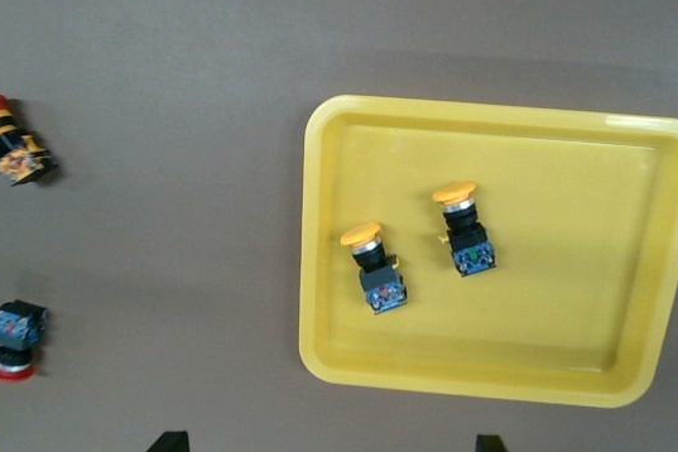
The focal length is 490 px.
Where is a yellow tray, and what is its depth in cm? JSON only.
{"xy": [587, 195], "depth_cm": 43.6}
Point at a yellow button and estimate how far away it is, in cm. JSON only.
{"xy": [456, 192], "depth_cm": 41.0}
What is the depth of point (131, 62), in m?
0.432
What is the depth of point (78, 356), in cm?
51.8
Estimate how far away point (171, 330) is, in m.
0.503
